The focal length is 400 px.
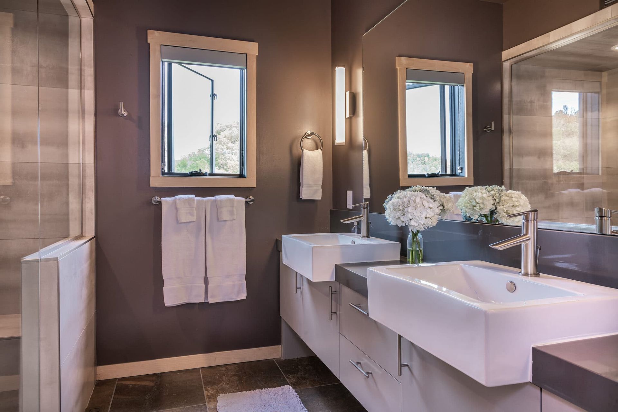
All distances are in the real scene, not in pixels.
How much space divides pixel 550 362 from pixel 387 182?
1.52 metres

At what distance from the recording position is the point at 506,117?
137 cm

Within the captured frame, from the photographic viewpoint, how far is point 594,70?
106cm

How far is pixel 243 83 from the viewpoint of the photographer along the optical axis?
9.05ft

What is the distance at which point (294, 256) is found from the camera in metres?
2.12

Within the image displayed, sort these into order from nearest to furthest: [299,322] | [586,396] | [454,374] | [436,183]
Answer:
[586,396]
[454,374]
[436,183]
[299,322]

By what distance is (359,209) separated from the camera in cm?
260

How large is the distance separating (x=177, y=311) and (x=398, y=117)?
1802 mm

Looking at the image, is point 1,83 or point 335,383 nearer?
point 1,83

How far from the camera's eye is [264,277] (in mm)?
2775

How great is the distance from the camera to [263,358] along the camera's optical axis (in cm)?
277

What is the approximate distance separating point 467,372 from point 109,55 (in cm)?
255

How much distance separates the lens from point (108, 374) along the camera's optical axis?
96.9 inches

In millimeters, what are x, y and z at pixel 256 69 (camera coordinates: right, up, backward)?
(-355, 925, -2729)

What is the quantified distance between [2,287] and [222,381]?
5.04 ft

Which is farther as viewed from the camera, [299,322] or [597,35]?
[299,322]

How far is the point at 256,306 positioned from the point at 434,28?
1989 mm

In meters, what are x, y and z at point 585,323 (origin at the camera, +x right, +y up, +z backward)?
(0.58, -0.25, -0.85)

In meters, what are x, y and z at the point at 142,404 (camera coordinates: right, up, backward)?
(-0.89, -1.06, -2.17)

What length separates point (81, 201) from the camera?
2.33m

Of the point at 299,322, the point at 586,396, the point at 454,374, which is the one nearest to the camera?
the point at 586,396

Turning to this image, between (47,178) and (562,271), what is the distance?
189cm

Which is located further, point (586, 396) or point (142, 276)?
point (142, 276)
